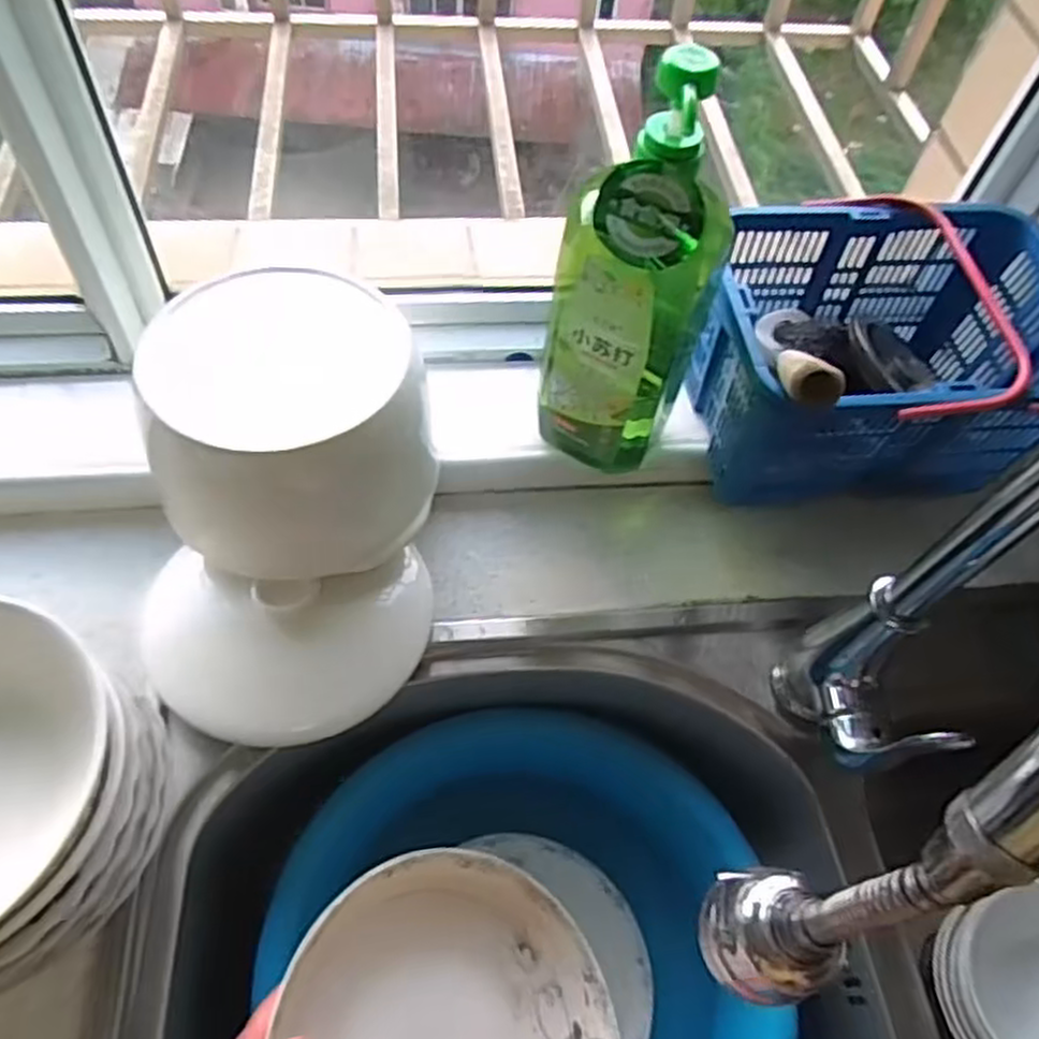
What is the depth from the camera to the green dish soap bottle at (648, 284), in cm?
48.7
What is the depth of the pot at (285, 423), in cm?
52.6
